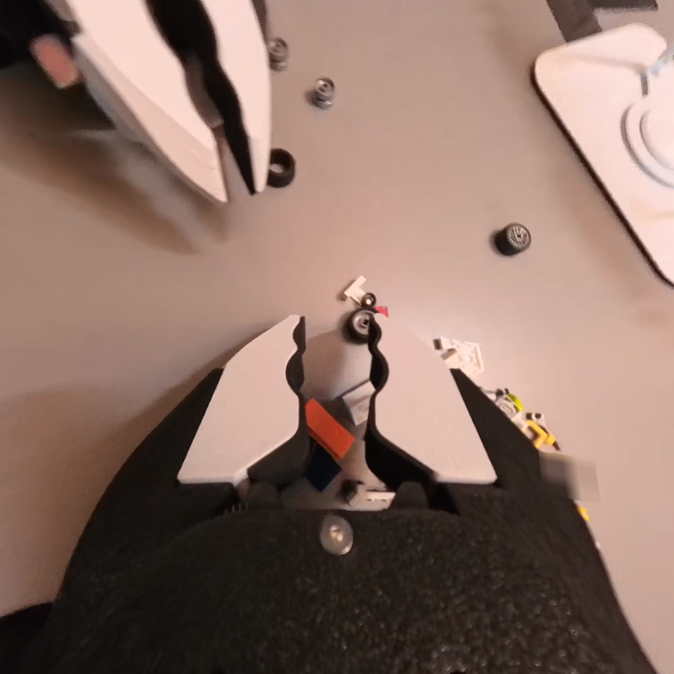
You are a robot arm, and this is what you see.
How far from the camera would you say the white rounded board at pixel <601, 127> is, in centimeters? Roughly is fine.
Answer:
23 centimeters
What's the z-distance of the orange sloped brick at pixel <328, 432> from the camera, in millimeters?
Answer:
149 millimeters
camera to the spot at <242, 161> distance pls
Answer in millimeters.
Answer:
124 millimeters
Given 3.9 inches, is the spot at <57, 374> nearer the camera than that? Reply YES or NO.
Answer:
NO
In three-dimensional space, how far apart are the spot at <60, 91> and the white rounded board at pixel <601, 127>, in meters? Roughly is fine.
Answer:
0.39 meters
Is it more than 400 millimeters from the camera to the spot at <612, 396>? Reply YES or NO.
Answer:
NO
